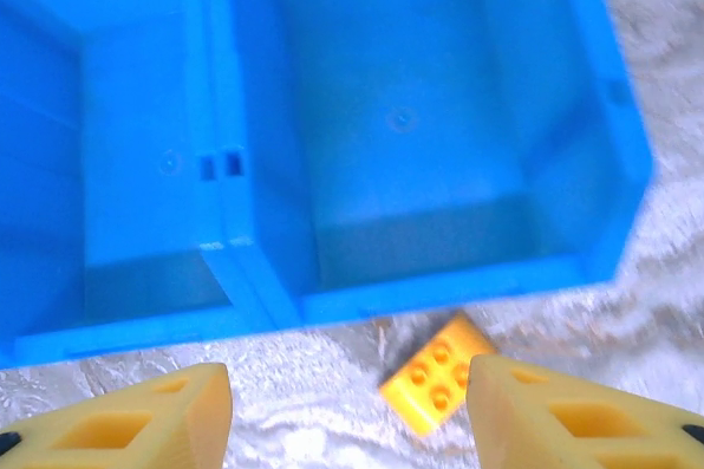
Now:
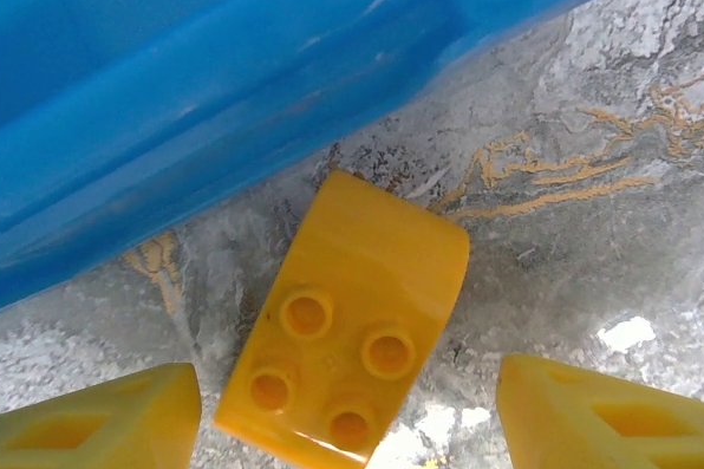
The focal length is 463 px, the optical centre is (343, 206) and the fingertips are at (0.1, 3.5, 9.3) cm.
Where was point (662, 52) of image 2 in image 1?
[595, 310]
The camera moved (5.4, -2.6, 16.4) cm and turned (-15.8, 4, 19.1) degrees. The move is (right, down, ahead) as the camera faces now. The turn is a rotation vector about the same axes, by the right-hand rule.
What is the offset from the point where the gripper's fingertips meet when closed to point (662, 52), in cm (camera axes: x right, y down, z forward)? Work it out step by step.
Same point in image 1: (595, 310)
Lens distortion: small
Corrected for the turn = (595, 310) rotated by (15.8, -4, -19.1) degrees = (554, 102)
Shift in x = 554 - 662 = -108 px
Pixels from centre = 554 - 343 = 211 px
Depth = (focal length * move right - pixels from centre * move ahead) / shift = (463 * 5.4 - 211 * 16.4) / (-108) = (2500.2 - 3460.4) / (-108) = -960.2 / (-108) = 8.9 cm
Right of the camera = (x - centre x) * depth / focal length = (662 - 343) * 8.9 / 463 = 6.1 cm
Down from the camera = (y - centre y) * depth / focal length = (52 - 206) * 8.9 / 463 = -3.0 cm
Offset = (right, down, depth) - fingertips = (6.1, -3.0, 8.9) - (0.1, 3.5, 9.3) = (6.0, -6.5, -0.4) cm
Is that point where the fingertips would close? no
